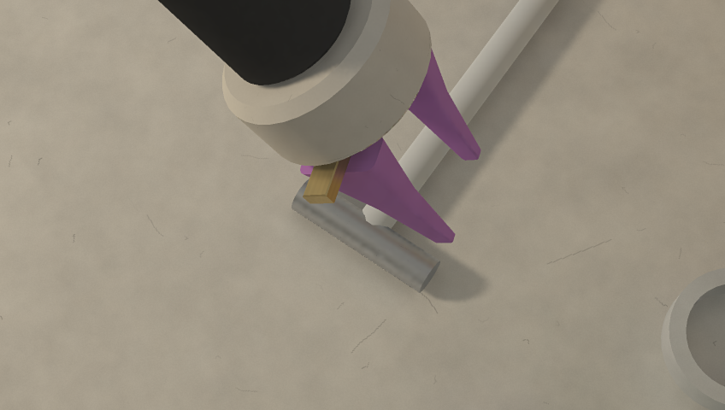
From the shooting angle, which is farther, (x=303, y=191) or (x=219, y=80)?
(x=219, y=80)

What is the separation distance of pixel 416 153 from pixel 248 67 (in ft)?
1.528

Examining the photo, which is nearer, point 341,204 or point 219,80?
point 341,204

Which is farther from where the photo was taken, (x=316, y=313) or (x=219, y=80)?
(x=219, y=80)

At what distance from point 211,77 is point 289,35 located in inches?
20.84

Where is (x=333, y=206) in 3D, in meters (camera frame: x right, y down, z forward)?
(-0.021, 0.001, 0.868)

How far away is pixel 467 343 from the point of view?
2.819ft

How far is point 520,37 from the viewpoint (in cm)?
92.2

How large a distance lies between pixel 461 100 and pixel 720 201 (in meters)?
0.203

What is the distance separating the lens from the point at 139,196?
89.9cm

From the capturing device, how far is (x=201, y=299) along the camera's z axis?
87.0cm

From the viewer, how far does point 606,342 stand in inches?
33.87

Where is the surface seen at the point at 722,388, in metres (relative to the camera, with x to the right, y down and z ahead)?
(0.241, 0.122, 0.824)

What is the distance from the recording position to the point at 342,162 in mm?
455

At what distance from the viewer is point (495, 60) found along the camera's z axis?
35.93 inches

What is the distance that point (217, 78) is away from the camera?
93.5 centimetres

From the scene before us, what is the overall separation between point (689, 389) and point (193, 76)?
16.78 inches

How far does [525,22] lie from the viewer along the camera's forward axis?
925 millimetres

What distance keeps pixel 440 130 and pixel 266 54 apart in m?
0.120

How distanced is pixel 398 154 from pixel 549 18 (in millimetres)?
165

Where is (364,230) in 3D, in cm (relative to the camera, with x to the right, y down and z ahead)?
(0.1, 1.8, 86.2)
